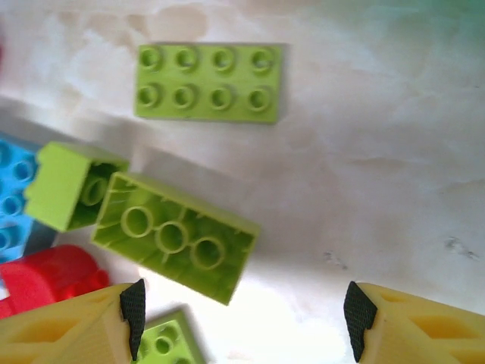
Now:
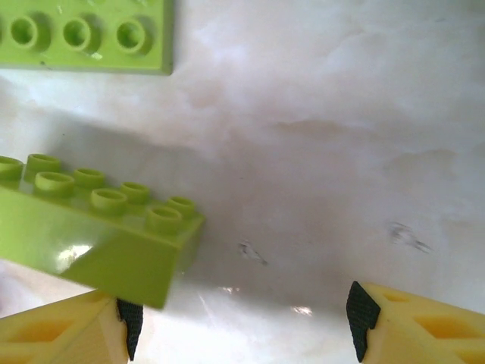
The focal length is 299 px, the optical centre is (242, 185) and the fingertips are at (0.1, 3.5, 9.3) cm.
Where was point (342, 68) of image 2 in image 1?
[404, 120]
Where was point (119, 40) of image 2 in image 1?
[249, 102]
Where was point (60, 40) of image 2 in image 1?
[204, 102]
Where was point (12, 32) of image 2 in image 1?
[173, 97]
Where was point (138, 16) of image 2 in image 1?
[261, 85]
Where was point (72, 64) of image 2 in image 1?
[208, 118]
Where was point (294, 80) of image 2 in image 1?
[368, 128]
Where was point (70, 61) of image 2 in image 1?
[208, 116]
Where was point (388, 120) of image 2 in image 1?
[441, 157]
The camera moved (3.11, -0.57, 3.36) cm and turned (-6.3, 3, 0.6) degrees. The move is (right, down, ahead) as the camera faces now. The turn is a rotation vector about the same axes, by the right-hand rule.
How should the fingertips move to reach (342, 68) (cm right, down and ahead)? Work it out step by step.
Same point in image 1: (404, 120)
Lens distortion: small
Without the rotation = (404, 120) rotated by (6.3, -3, -0.6) degrees = (388, 85)
Parallax in x = 388 - 342 = 46 px
Pixels from centre = 388 - 242 = 146 px
Depth = (focal length * move right - pixels from centre * move ahead) / parallax = (299 * 3.11 - 146 * 3.36) / 46 = (929.89 - 490.56) / 46 = 439.33 / 46 = 9.6 cm
Right of the camera = (x - centre x) * depth / focal length = (342 - 242) * 9.6 / 299 = 3.2 cm
Down from the camera = (y - centre y) * depth / focal length = (68 - 185) * 9.6 / 299 = -3.8 cm
Offset = (right, down, depth) - fingertips = (3.2, -3.8, 9.6) - (0.1, 3.5, 9.3) = (3.1, -7.3, 0.3) cm
If I closed now, would that point be between the fingertips? no
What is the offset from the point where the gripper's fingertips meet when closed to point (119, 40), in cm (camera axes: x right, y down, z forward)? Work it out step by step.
Same point in image 1: (249, 102)
Lens distortion: small
Without the rotation = (249, 102) rotated by (6.3, -3, -0.6) degrees = (232, 65)
Parallax in x = 232 - 119 = 113 px
Pixels from centre = 232 - 242 = -10 px
Depth = (focal length * move right - pixels from centre * move ahead) / parallax = (299 * 3.11 - (-10) * 3.36) / 113 = (929.89 - (-33.6)) / 113 = 963.49 / 113 = 8.5 cm
Right of the camera = (x - centre x) * depth / focal length = (119 - 242) * 8.5 / 299 = -3.5 cm
Down from the camera = (y - centre y) * depth / focal length = (40 - 185) * 8.5 / 299 = -4.1 cm
Offset = (right, down, depth) - fingertips = (-3.5, -4.1, 8.5) - (0.1, 3.5, 9.3) = (-3.6, -7.6, -0.8) cm
If I closed now, would that point be between the fingertips? no
